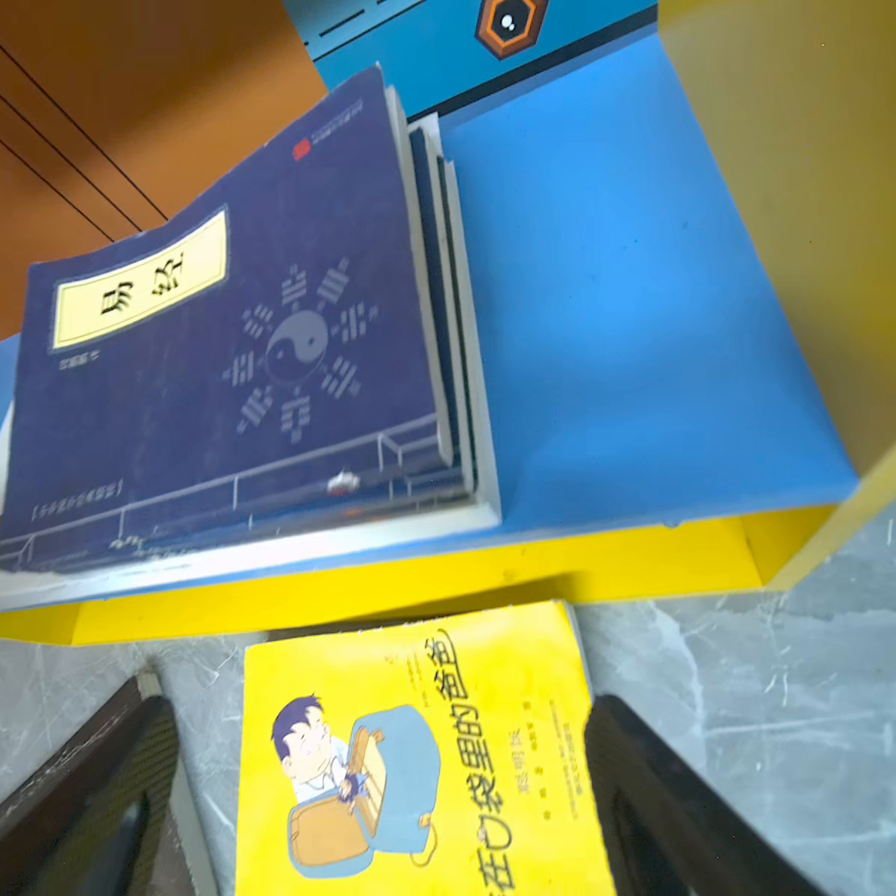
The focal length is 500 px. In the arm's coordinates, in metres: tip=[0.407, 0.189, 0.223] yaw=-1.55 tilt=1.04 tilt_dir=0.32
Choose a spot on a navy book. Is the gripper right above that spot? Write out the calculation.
Navy book: pixel (233, 387)
Where the gripper would land: (549, 725)
Gap right in the picture ≈ -0.053 m
Gap up in the picture ≈ 0.091 m
Picture right, in the arm's axes = (cos(yaw), sin(yaw)) = (cos(-1.55), sin(-1.55)) = (0.021, -1.000)
Picture up, in the arm's axes = (-sin(yaw), cos(yaw)) = (1.000, 0.021)
Move = gap right · picture right + gap up · picture up = -0.053 · (0.021, -1.000) + 0.091 · (1.000, 0.021) = (0.090, 0.055) m
Goal = tip + move = (0.407, 0.189) + (0.090, 0.055) = (0.497, 0.244) m
Distance to move = √(0.090² + 0.055²) = 0.105 m
Lined up (within 0.02 m)? 0.105 ≥ 0.02, so no
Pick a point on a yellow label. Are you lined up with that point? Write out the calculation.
Yellow label: pixel (104, 303)
Where the gripper would land: (549, 725)
Gap right in the picture ≈ -0.127 m
Gap up in the picture ≈ 0.150 m
Picture right, in the arm's axes = (cos(yaw), sin(yaw)) = (cos(-1.55), sin(-1.55)) = (0.021, -1.000)
Picture up, in the arm's axes = (-sin(yaw), cos(yaw)) = (1.000, 0.021)
Move = gap right · picture right + gap up · picture up = -0.127 · (0.021, -1.000) + 0.150 · (1.000, 0.021) = (0.147, 0.130) m
Goal = tip + move = (0.407, 0.189) + (0.147, 0.130) = (0.554, 0.319) m
Distance to move = √(0.147² + 0.130²) = 0.196 m
Lined up (within 0.02 m)? 0.196 ≥ 0.02, so no
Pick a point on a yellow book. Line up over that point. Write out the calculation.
Yellow book: pixel (412, 744)
Where the gripper would land: (549, 725)
Gap right in the picture ≈ -0.074 m
Gap up in the picture ≈ -0.007 m
Picture right, in the arm's axes = (cos(yaw), sin(yaw)) = (cos(-1.55), sin(-1.55)) = (0.021, -1.000)
Picture up, in the arm's axes = (-sin(yaw), cos(yaw)) = (1.000, 0.021)
Move = gap right · picture right + gap up · picture up = -0.074 · (0.021, -1.000) + (-0.007) · (1.000, 0.021) = (-0.009, 0.074) m
Goal = tip + move = (0.407, 0.189) + (-0.009, 0.074) = (0.398, 0.263) m
Distance to move = √((-0.009)² + 0.074²) = 0.075 m
Lined up before the move (within 0.02 m)? 0.075 ≥ 0.02, so no
